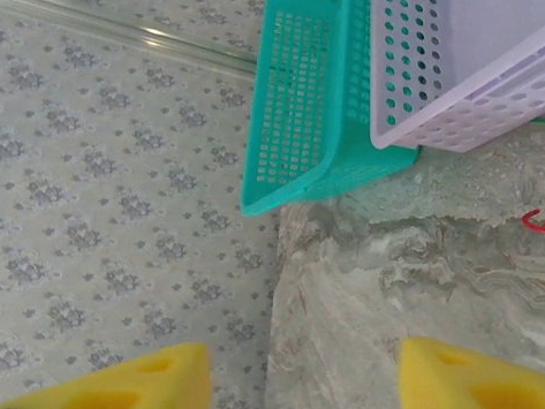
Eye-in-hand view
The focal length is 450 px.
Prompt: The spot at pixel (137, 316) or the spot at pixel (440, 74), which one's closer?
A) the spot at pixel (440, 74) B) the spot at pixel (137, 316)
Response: A

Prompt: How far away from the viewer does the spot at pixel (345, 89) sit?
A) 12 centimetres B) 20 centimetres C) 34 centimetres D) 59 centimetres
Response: C

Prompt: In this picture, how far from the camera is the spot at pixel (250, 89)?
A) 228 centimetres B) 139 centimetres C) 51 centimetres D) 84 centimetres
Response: D

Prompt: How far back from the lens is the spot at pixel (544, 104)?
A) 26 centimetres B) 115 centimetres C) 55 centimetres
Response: A

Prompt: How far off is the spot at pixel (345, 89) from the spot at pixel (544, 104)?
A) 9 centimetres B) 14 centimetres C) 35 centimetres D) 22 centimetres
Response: B

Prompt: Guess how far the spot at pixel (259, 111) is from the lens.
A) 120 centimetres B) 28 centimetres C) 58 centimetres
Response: C

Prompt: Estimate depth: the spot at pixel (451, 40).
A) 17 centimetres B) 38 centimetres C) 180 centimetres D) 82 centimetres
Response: B

